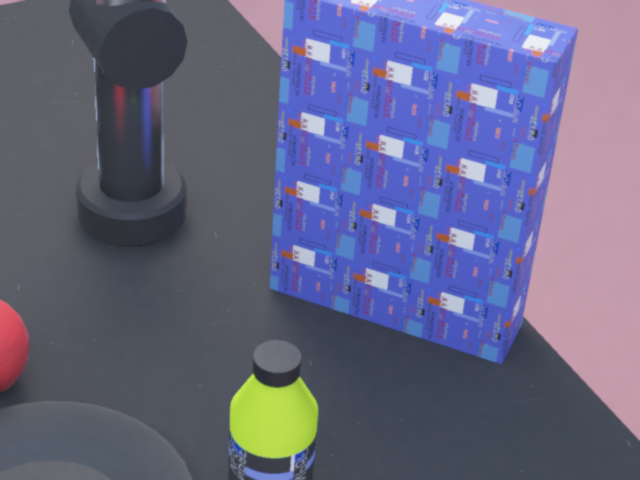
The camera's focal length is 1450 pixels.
Q1. Give me the range from the camera to point column 6, row 175. Answer in a sentence.
A1. Point column 6, row 175 sits about 1.301m away.

Q2. Which one's further back, the bottle @ column 273, row 419 or the box @ column 416, row 162? Answer in a sentence.
A2. It's the box.

Q3. Find the depth of point column 465, row 301. Tell me briefly.
A3. Roughly 1.121m.

Q4. For this image, is point column 157, row 197 less than 2m away from the camera?
A4. yes

Q5. Depth estimate for point column 582, row 415, please. Tell me briefly.
A5. 1.102m.

Q6. How far away from the viewer does point column 211, row 183 sit? Tell me briefly.
A6. 1.310m, roughly.

Q7. In this picture, how far from the camera is point column 590, row 376? Tell me briefly.
A7. Estimated at 2.477m.

Q8. Judge whether point column 7, row 345 lies more than 0.68m away from the camera.
A8. yes

